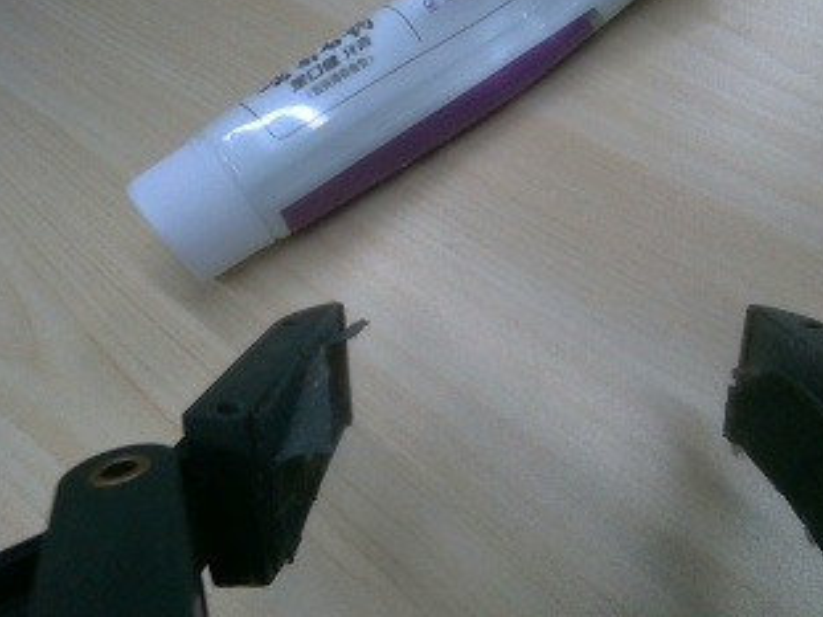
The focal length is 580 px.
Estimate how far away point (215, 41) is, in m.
0.185
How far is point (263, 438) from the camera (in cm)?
6.4
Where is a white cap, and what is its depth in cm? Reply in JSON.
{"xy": [186, 197], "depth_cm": 12.4}
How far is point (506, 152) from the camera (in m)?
0.156
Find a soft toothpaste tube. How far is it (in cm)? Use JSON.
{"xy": [459, 43], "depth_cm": 14.5}
